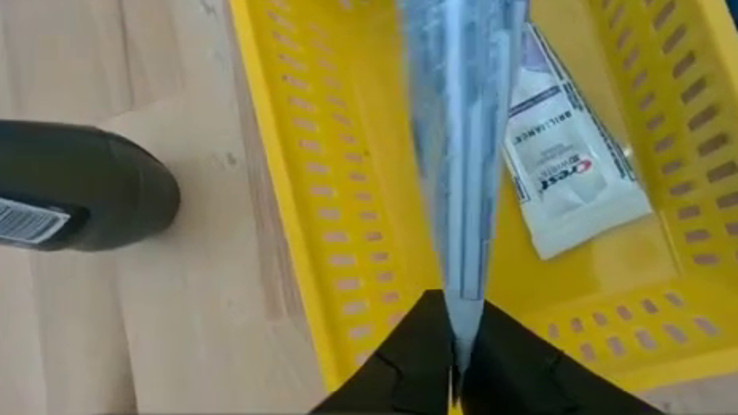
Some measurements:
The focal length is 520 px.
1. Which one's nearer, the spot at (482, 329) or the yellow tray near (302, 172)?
The spot at (482, 329) is nearer.
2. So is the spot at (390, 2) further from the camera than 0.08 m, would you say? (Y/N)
Y.
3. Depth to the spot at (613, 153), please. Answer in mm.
I'd say 151 mm.
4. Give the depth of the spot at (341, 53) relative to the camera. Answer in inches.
Maybe 7.4 in.
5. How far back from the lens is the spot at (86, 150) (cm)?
About 17.0 cm.
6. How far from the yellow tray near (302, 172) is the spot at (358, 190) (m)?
roughly 0.031 m
